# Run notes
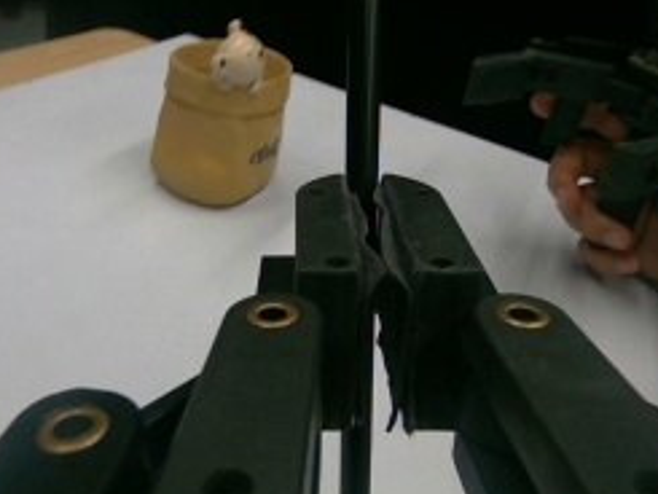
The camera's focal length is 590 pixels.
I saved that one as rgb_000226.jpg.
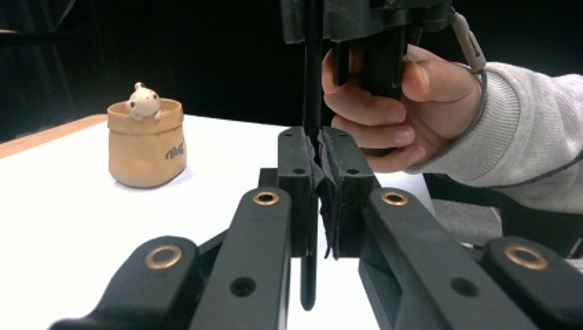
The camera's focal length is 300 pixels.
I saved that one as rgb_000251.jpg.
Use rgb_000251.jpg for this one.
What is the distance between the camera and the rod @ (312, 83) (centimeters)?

The rod @ (312, 83) sits 10.2 cm from the camera.

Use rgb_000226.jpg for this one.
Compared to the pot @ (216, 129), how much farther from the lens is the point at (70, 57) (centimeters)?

Compared with the pot @ (216, 129), the point at (70, 57) is farther from the lens by 21.3 cm.

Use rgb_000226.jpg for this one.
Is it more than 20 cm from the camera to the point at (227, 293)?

yes

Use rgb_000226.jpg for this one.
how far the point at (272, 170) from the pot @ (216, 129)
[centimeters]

The real-world distance between the point at (272, 170) and the pot @ (216, 129) is approximately 5.7 cm.

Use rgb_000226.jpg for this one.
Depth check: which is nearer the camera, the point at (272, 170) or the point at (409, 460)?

Between the point at (272, 170) and the point at (409, 460), the one more in the foreground is the point at (409, 460).

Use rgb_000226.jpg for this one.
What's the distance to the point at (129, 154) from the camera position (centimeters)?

The point at (129, 154) is at a depth of 38.8 cm.

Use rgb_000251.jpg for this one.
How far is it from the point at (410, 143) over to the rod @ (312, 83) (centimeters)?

From the point at (410, 143) to the rod @ (312, 83) it is 11.0 cm.

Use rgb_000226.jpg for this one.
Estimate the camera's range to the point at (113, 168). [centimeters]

The distance between the lens and the point at (113, 168) is 37.2 cm.

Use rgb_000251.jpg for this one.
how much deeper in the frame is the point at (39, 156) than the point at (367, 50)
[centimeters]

The point at (39, 156) sits deeper in the scene than the point at (367, 50), by 19.2 cm.

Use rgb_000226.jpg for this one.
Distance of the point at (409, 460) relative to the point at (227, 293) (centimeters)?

The actual distance between the point at (227, 293) and the point at (409, 460) is close to 12.2 cm.

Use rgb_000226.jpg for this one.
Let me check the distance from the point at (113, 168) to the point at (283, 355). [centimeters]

A string stretched from the point at (113, 168) to the point at (283, 355) would measure 33.6 cm.

